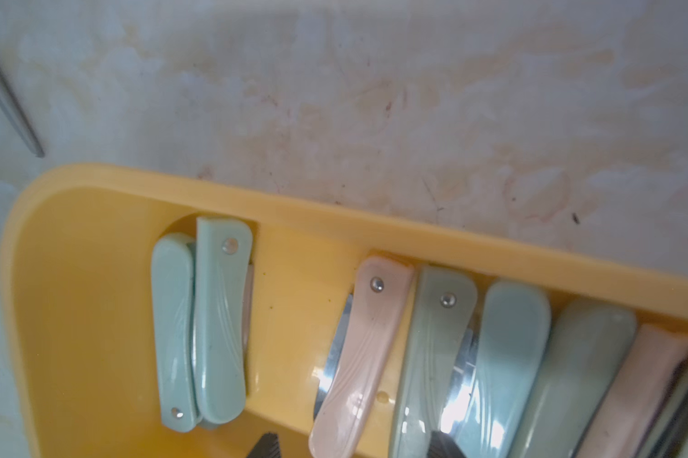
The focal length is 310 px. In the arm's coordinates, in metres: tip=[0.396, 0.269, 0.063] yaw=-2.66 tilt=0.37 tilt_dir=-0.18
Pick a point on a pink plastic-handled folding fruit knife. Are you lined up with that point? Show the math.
Pink plastic-handled folding fruit knife: at (359, 353)
Where the gripper would land: (383, 368)
Gap right in the picture ≈ -0.010 m
Gap up in the picture ≈ 0.006 m
Picture right, in the arm's axes = (cos(yaw), sin(yaw)) = (cos(-2.66), sin(-2.66)) = (-0.886, -0.463)
Picture up, in the arm's axes = (-sin(yaw), cos(yaw)) = (0.463, -0.886)
Move = gap right × picture right + gap up × picture up = -0.010 × (-0.886, -0.463) + 0.006 × (0.463, -0.886) = (0.012, -0.001) m
Target = tip + move = (0.396, 0.269) + (0.012, -0.001) = (0.408, 0.268) m
Length of the move = √(0.012² + (-0.001)²) = 0.012 m
Lined up (within 0.02 m)? 0.012 < 0.02, so yes
